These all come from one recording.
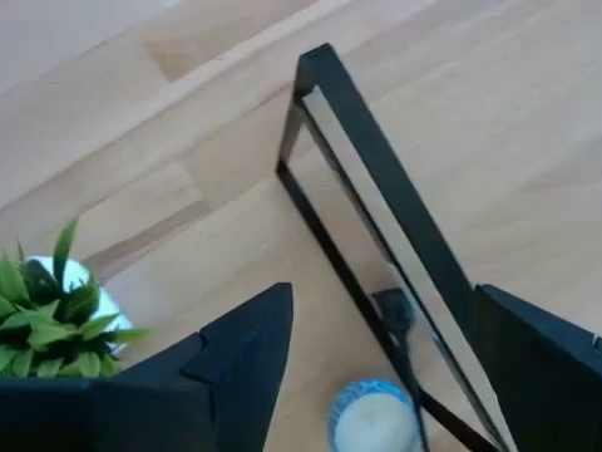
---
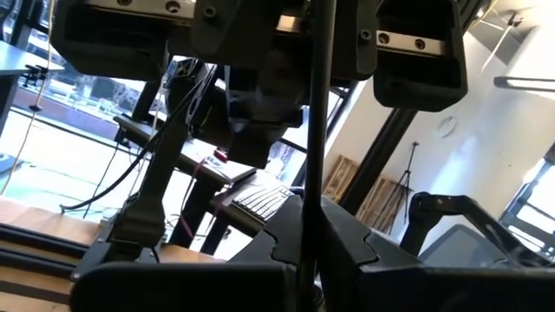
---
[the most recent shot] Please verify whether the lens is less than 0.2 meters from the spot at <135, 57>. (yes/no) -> yes
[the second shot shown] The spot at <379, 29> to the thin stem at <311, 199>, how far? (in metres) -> about 0.116 meters
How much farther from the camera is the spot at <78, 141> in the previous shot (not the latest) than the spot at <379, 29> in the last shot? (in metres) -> 0.136 meters
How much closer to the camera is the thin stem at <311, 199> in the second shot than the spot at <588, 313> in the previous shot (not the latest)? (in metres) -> 0.231 meters
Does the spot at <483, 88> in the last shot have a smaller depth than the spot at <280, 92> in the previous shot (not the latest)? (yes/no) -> no
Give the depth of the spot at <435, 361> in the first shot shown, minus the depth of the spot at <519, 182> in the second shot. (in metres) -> -2.585 meters
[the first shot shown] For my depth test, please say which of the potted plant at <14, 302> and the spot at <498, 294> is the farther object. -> the potted plant at <14, 302>
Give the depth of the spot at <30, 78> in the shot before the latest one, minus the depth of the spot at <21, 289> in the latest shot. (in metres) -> -0.145 meters
